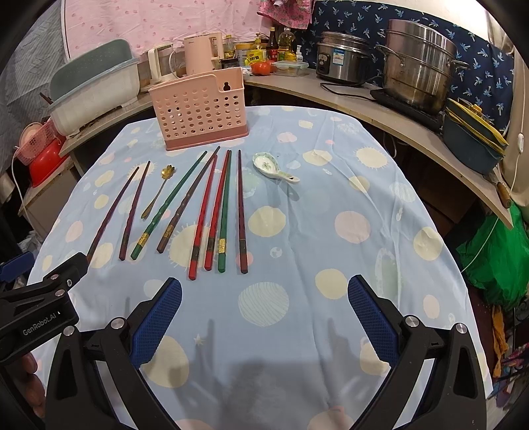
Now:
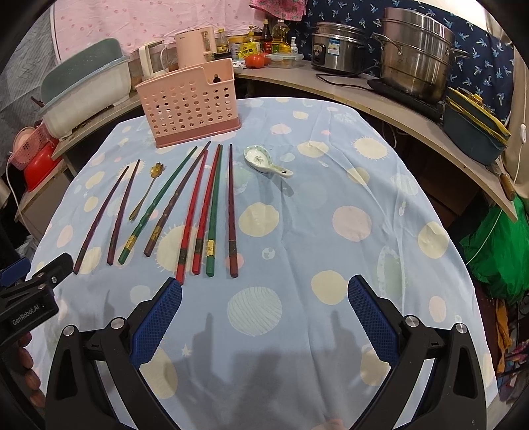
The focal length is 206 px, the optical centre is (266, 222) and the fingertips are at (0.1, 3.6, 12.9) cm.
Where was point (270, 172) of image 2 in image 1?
[278, 178]
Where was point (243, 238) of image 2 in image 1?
[253, 238]
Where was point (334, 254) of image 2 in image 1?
[336, 255]
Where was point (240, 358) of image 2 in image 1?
[249, 348]
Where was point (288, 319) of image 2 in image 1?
[294, 313]
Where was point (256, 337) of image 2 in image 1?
[265, 327]
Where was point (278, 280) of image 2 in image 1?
[285, 277]
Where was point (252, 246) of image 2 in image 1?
[261, 246]
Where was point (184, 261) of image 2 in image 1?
[197, 257]
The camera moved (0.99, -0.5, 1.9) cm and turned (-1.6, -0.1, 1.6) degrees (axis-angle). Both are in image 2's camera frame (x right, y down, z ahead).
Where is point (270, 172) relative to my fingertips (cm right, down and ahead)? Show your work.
Match in image 1: (278, 178)
Lens distortion: small
With the camera's turn undone = (278, 178) rotated by (1.6, 0.1, -1.6) degrees = (277, 172)
Disparity in x = 277 - 270 = 7 px, too small to triangulate
Depth ~ 27.6 cm
Right of the camera ~ 0.6 cm
Down from the camera ~ -6.9 cm
Offset = (right, down, depth) - fingertips = (0.6, -6.9, 27.6) - (0.1, 3.6, 12.9) = (0.5, -10.5, 14.7) cm
If I closed now, would that point be between the fingertips? no
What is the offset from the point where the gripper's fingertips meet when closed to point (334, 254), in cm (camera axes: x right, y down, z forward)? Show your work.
Match in image 1: (336, 255)
Lens distortion: small
With the camera's turn undone = (336, 255) rotated by (1.6, 0.1, -1.6) degrees = (337, 247)
Disparity in y = 247 - 254 = -7 px, too small to triangulate
Depth ~ 19.8 cm
Right of the camera ~ 6.9 cm
Down from the camera ~ 3.2 cm
Offset = (right, down, depth) - fingertips = (6.9, 3.2, 19.8) - (0.1, 3.6, 12.9) = (6.8, -0.4, 6.9) cm
If I closed now, would that point be between the fingertips? no
